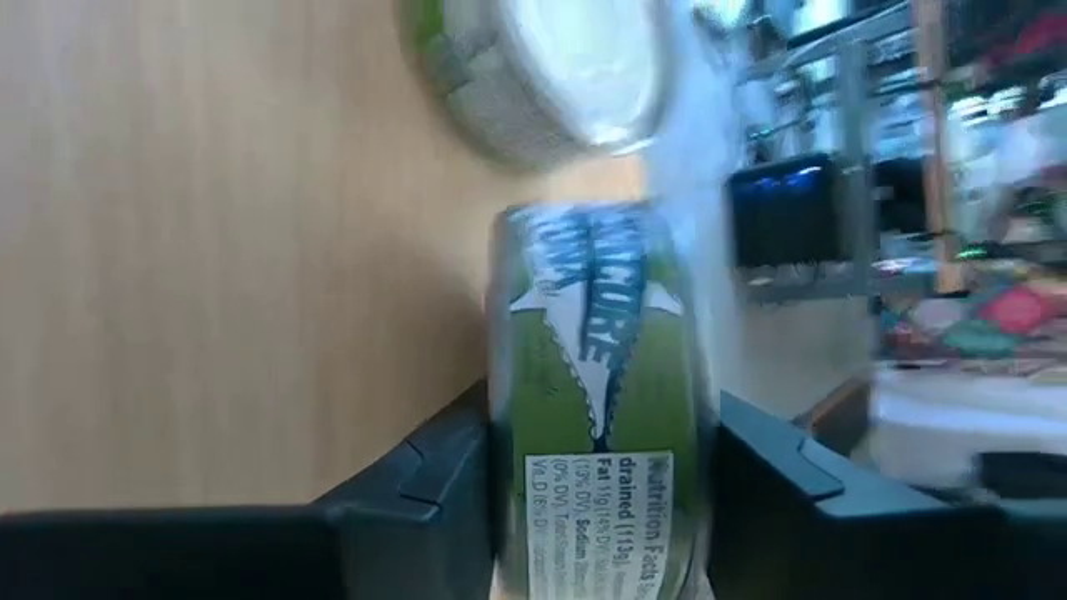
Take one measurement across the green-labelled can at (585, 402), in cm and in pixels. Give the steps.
Physical size: about 2.9 cm
Edges: (491, 406), (694, 398)
Size in the image = sqrt((694 - 491)^2 + (406 - 398)^2) = 203 px
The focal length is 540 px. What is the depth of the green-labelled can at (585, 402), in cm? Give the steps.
Depth = focal length * physical size / size in the image = 540 * 2.9 / 203 = 7.7 cm
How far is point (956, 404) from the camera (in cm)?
407.5
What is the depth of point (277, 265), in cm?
11.5
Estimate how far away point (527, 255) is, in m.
0.085
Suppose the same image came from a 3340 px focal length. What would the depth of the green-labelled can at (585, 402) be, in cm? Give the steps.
Depth = focal length * physical size / size in the image = 3340 * 2.9 / 203 = 47.7 cm
